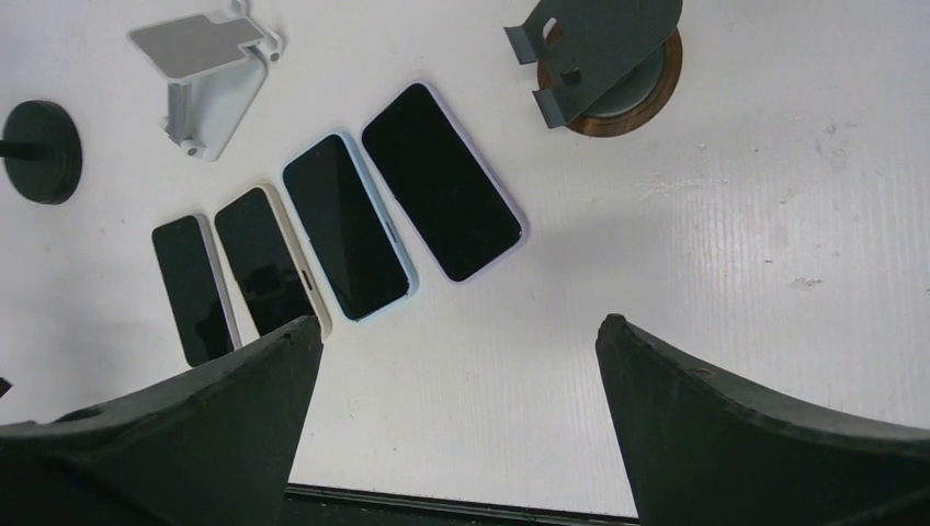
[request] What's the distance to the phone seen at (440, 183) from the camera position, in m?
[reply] 0.361 meters.
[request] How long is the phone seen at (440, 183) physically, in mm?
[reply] 147 millimeters.
